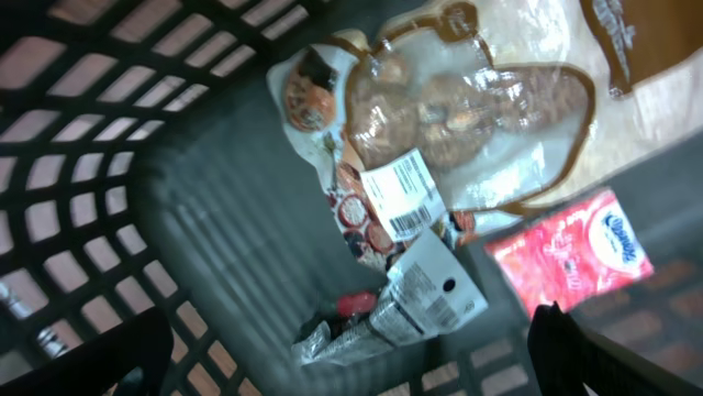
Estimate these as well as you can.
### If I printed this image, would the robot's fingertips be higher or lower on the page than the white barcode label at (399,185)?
In the image, the robot's fingertips appear lower than the white barcode label at (399,185).

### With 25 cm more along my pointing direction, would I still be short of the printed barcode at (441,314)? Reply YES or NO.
NO

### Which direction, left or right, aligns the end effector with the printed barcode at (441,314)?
My answer: right.

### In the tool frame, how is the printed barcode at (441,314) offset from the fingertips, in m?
Shift 0.059 m right, 0.098 m down and 0.105 m forward.

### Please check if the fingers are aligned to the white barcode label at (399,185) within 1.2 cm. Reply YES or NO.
NO

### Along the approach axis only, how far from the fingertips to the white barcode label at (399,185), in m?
About 0.118 m along the axis.

